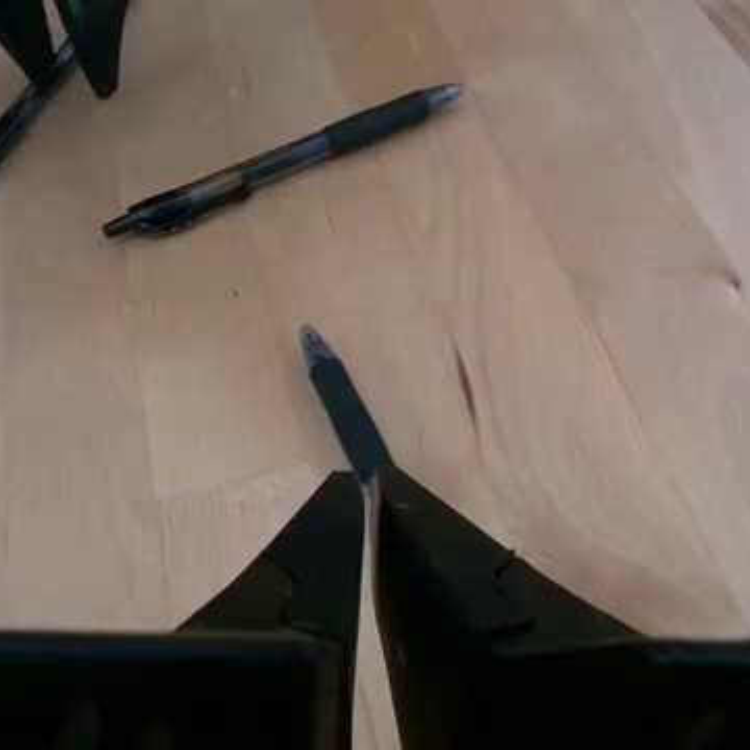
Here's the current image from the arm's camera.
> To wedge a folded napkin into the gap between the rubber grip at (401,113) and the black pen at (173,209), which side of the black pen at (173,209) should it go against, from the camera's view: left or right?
right
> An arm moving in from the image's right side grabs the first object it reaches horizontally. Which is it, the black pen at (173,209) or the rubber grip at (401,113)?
the rubber grip
